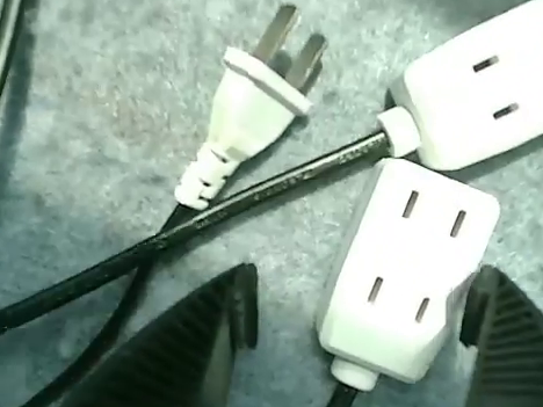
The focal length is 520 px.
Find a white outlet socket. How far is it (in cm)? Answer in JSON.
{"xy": [413, 249], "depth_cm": 12.4}
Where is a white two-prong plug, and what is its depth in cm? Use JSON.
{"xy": [258, 106], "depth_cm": 12.5}
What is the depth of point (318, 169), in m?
0.132
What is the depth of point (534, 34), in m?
0.121
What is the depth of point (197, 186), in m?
0.132
